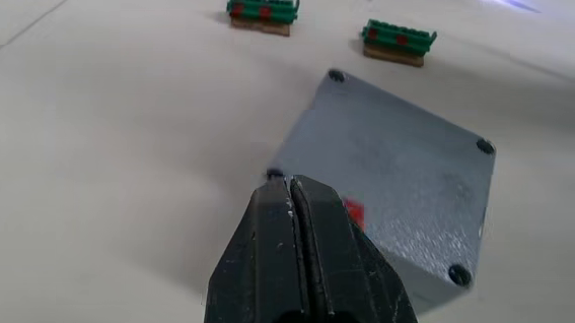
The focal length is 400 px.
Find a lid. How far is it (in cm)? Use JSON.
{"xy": [403, 170], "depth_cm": 15.1}
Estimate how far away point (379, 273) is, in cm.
6.4
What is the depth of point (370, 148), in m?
0.154
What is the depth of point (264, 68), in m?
0.258
